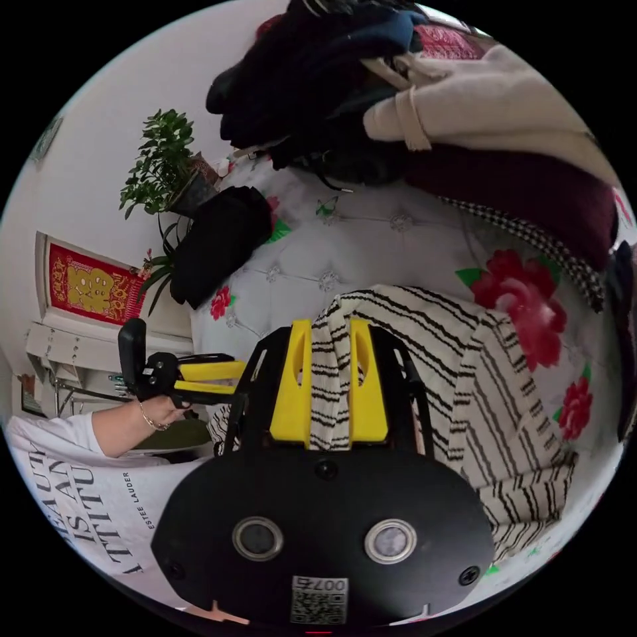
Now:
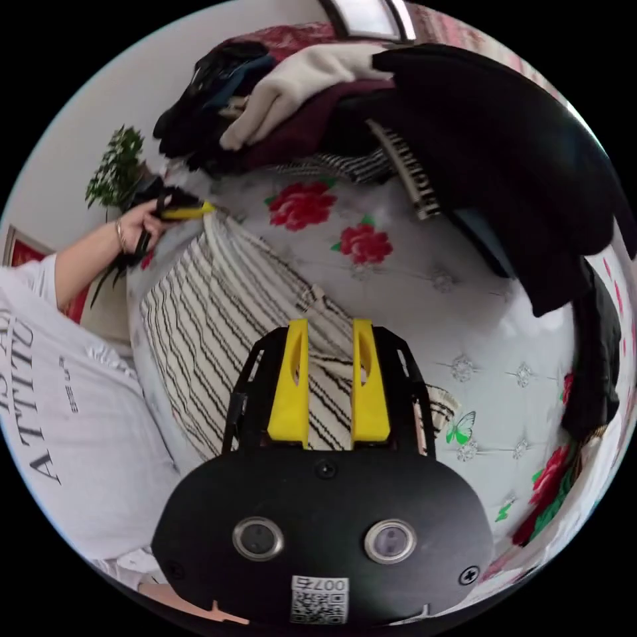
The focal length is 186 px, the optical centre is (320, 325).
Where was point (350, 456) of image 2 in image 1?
on the gripper
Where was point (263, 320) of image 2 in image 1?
[486, 503]
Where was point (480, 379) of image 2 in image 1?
out of view
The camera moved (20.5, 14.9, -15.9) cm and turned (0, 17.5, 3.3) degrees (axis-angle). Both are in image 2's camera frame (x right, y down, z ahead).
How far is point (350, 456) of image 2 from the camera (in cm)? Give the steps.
Same point in image 1: it moves with the camera, so can't triangulate
Depth: about 4.7 cm
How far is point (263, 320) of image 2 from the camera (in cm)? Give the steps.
Same point in image 1: (486, 503)
Lens distortion: too large to triangulate
Depth: about 26.7 cm
